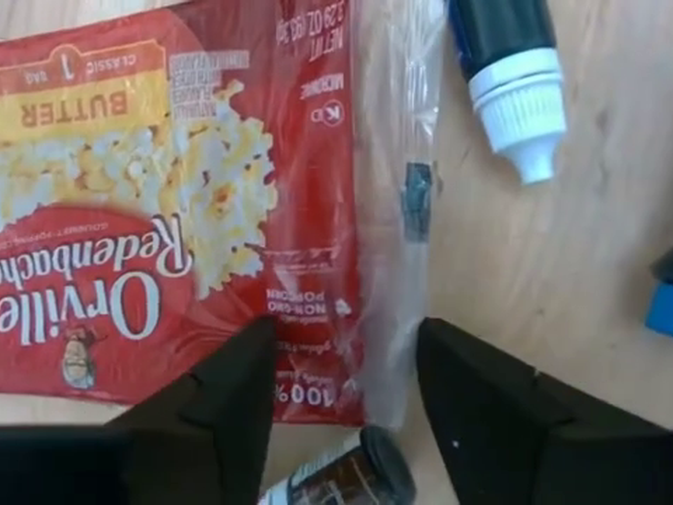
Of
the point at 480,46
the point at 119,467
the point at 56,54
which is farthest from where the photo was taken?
the point at 56,54

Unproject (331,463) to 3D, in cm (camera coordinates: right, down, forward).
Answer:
(-0.1, 4.5, 9.7)

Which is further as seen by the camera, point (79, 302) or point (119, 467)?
point (79, 302)

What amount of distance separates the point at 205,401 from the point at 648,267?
0.279 feet

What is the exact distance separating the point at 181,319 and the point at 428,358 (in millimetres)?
57

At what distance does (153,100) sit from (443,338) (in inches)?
3.36

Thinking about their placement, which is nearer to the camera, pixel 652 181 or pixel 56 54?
pixel 652 181

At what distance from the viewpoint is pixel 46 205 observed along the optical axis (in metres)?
0.112

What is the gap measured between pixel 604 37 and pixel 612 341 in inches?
2.32

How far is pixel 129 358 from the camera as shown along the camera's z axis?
0.109 m

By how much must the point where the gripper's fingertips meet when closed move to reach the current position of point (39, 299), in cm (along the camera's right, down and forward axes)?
(-8.0, -0.7, 0.4)

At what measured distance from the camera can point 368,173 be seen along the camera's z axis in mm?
93

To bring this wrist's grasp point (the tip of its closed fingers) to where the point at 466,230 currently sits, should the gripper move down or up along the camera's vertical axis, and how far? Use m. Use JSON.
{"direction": "up", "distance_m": 0.023}

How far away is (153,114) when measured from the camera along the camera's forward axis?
0.347ft

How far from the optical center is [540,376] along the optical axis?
0.075m

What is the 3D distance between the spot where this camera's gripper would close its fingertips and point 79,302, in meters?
0.068

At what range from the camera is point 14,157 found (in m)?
0.114

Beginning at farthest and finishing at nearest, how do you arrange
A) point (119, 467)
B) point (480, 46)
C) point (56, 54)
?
point (56, 54)
point (480, 46)
point (119, 467)

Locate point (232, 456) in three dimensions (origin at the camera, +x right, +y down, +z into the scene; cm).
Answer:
(-1.5, 3.0, 6.5)

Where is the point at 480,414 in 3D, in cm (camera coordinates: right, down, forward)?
(2.3, 2.7, 7.6)

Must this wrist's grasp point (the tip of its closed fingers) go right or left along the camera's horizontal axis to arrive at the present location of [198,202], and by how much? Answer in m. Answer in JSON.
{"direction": "left", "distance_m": 0.034}

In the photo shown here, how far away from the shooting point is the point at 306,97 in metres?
0.094

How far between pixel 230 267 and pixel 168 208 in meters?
0.021

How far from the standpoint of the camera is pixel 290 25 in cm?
9.9

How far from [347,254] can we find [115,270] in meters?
0.059

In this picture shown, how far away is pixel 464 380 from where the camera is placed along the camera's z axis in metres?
0.081

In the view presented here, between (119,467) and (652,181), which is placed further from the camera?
(652,181)
